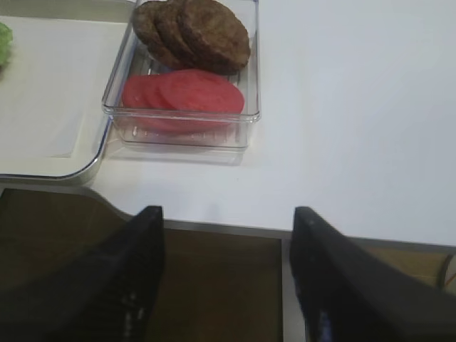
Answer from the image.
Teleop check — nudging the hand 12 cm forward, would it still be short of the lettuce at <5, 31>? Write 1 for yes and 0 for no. 1
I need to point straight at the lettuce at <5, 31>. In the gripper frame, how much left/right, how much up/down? It's 9.0 in left and 2.3 in up.
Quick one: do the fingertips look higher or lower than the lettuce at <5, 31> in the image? In the image, the fingertips appear lower than the lettuce at <5, 31>.
